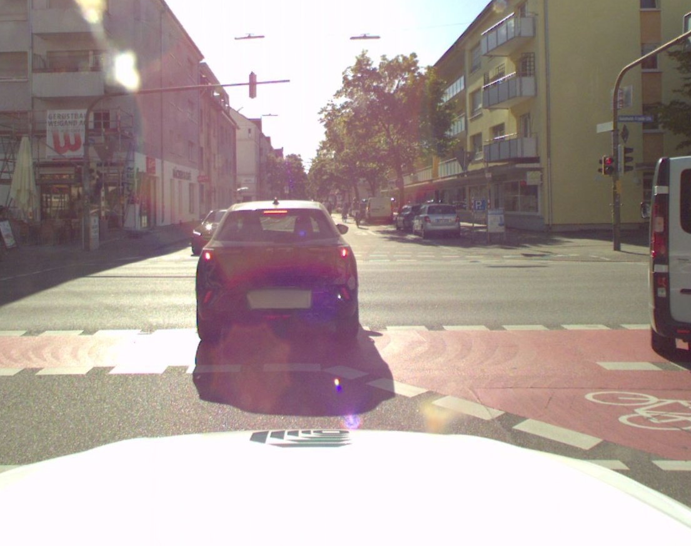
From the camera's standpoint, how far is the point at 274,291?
6.27 metres

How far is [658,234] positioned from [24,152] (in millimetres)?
22715

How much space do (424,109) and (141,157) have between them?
1562 cm

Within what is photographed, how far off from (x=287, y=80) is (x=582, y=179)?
15.1 meters

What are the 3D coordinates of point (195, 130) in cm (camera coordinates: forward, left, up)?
(4086, 1065, 990)

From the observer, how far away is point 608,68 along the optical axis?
27.7m

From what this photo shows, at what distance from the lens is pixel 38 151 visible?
24986 mm

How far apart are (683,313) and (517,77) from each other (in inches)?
1079

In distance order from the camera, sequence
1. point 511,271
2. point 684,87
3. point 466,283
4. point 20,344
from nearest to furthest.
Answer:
point 20,344, point 466,283, point 511,271, point 684,87

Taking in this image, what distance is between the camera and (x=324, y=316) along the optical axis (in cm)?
675

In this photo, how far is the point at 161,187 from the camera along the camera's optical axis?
3140 cm

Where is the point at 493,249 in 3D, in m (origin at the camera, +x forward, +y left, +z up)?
(20.24, -4.68, 0.83)

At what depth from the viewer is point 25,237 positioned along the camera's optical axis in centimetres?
2228

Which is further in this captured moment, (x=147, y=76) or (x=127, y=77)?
(x=147, y=76)

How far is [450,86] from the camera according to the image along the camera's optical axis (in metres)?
43.8

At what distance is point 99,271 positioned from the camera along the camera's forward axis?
43.1 ft

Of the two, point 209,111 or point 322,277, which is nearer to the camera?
point 322,277

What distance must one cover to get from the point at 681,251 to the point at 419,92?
2917 cm

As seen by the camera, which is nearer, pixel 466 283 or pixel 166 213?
pixel 466 283

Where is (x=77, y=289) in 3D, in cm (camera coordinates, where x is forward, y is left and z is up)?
(1037, 474, -29)

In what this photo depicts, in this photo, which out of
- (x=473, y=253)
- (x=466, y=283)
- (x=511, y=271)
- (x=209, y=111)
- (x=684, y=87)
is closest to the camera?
(x=466, y=283)

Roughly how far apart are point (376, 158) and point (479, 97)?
25.1 feet

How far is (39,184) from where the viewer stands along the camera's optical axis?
81.6ft
